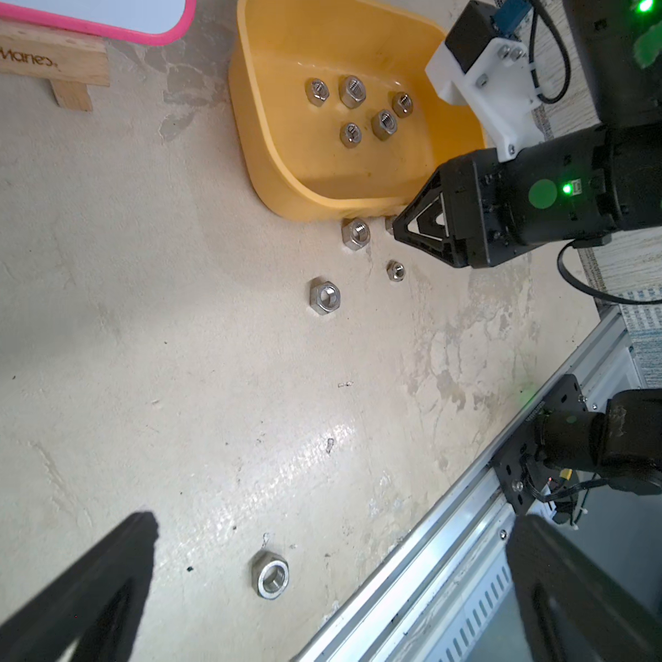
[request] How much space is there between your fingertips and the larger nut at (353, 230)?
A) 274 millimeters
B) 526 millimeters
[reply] A) 274 millimeters
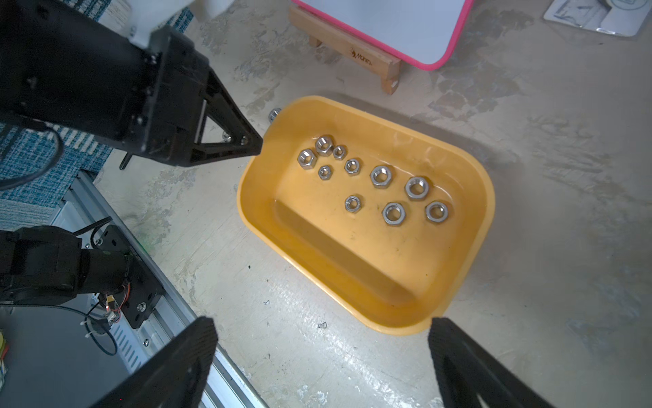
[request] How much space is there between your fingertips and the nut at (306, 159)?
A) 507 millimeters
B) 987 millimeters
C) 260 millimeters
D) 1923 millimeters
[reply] C) 260 millimeters
